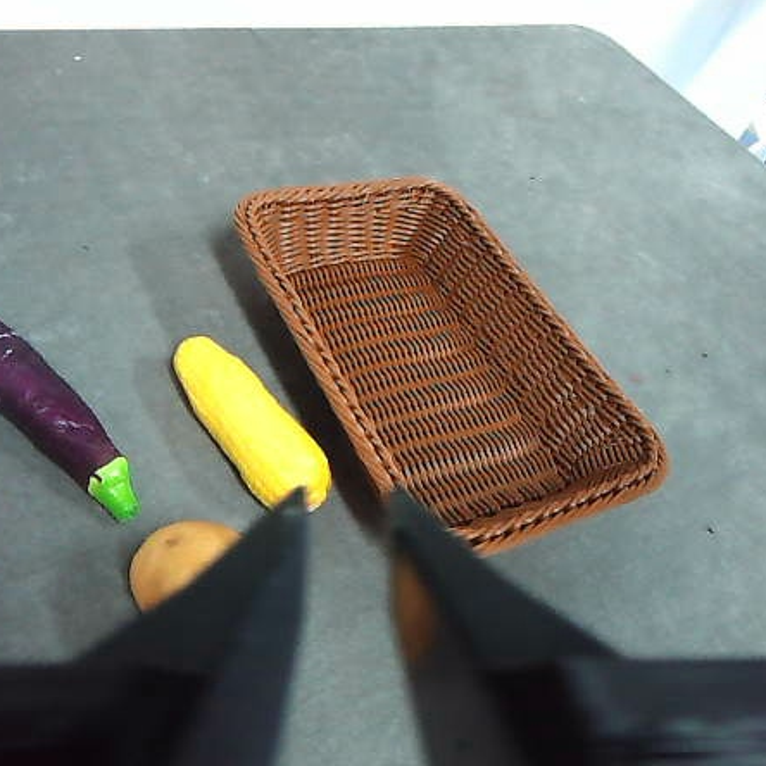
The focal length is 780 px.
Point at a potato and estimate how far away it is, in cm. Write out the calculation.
Pixel: (182, 561)
Edges: (132, 589), (213, 523)
Span in pixels = √((213 − 132)² + (589 − 523)²) = 104 px
True span ≈ 4.8 cm
Distance = focal length × true span ÷ span in pixels = 780 × 4.8 ÷ 104 = 36.0 cm
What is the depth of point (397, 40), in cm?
91.6
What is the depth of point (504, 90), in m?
0.90
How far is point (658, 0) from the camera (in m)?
1.16
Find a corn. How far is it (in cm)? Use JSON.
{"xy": [251, 423], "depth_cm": 44.6}
